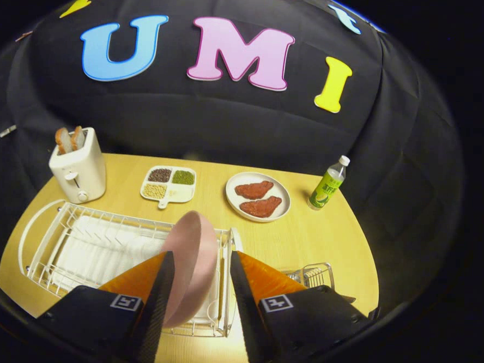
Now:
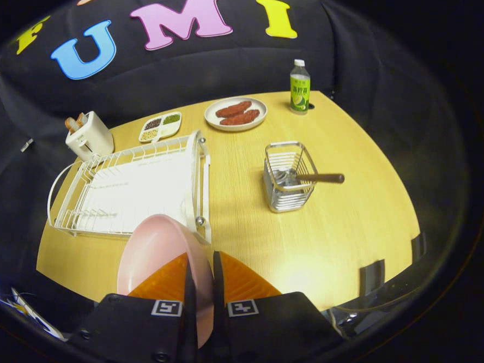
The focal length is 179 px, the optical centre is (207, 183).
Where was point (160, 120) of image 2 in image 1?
[169, 173]
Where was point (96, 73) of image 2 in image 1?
[117, 80]
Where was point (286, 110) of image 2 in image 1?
[303, 201]
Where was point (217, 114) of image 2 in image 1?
[237, 190]
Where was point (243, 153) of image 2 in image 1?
[260, 253]
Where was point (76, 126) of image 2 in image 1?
[68, 145]
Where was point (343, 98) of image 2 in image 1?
[345, 183]
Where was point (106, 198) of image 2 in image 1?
[89, 262]
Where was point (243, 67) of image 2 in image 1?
[274, 135]
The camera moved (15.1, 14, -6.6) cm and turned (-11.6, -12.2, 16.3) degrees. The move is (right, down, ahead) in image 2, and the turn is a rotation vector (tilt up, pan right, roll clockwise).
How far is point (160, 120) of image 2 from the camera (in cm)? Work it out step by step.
Match in image 1: (169, 173)
Lens distortion: too large to triangulate
Depth ≈ 61.4 cm
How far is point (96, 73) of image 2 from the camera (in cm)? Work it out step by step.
Match in image 1: (117, 80)
Lens distortion: too large to triangulate
Depth ≈ 50.8 cm
